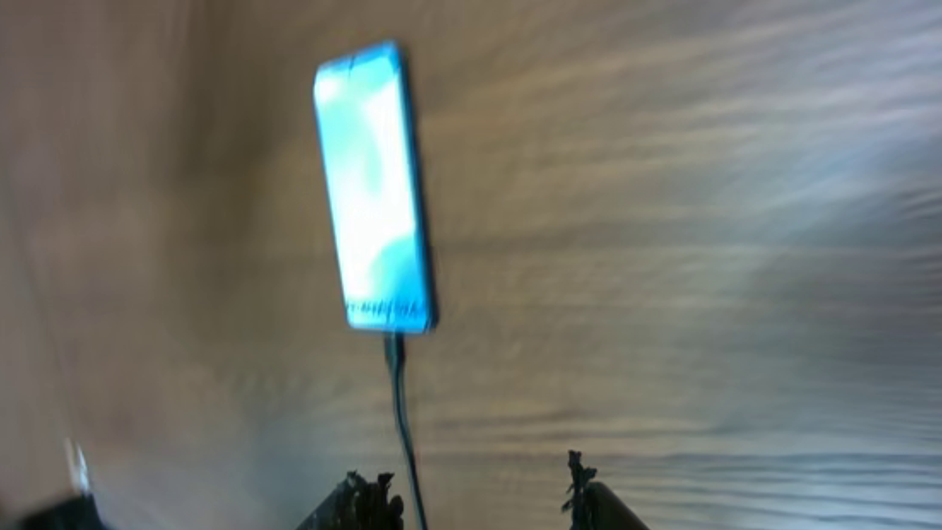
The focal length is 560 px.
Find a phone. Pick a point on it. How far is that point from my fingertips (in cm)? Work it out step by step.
Where the fingertips would meet: at (484, 509), depth ≈ 9.5 cm
Phone: at (359, 91), depth ≈ 31.5 cm
Forward = object depth - fingertip depth = 31.5 - 9.5 = 22.0 cm
Right of the fingertips ≈ -7.1 cm
Down from the fingertips ≈ -15.6 cm
Total distance = √(forward² + right² + down²) = √(22.0² + (-7.1)² + (-15.6)²) = 27.9 cm
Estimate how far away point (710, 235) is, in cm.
22.6
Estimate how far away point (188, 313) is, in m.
0.511
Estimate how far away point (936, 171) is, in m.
0.180
